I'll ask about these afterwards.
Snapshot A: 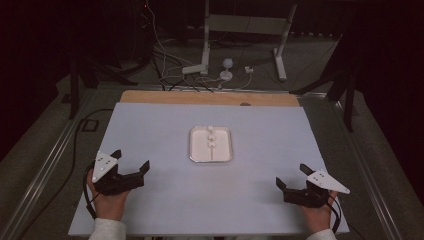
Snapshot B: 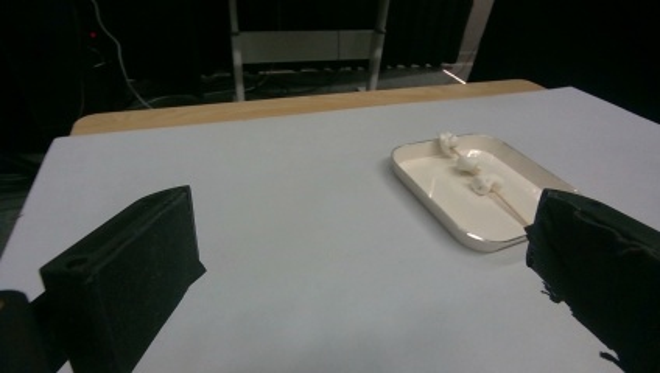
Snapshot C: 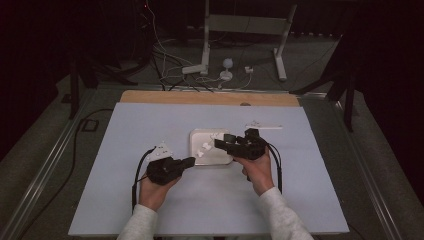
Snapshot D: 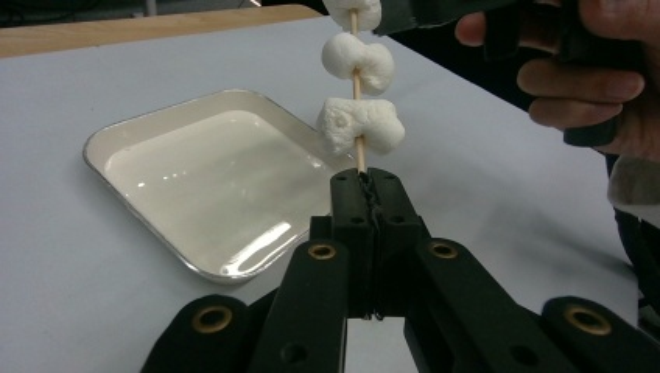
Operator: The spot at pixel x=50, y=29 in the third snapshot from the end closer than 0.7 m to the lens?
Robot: no
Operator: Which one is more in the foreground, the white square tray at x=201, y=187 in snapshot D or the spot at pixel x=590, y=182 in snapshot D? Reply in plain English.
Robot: Between the white square tray at x=201, y=187 in snapshot D and the spot at pixel x=590, y=182 in snapshot D, the one closer to the camera is the white square tray at x=201, y=187 in snapshot D.
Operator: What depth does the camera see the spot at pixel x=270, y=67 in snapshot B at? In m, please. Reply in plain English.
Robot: Measured from the camera, the spot at pixel x=270, y=67 in snapshot B is 1.985 m away.
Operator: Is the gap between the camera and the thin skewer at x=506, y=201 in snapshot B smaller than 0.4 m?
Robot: yes
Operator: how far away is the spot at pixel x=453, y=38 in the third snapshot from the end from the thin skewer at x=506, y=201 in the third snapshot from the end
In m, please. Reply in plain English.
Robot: The actual distance between the thin skewer at x=506, y=201 in the third snapshot from the end and the spot at pixel x=453, y=38 in the third snapshot from the end is close to 2.438 m.
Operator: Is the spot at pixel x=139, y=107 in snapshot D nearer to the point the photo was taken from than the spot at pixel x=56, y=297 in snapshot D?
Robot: no
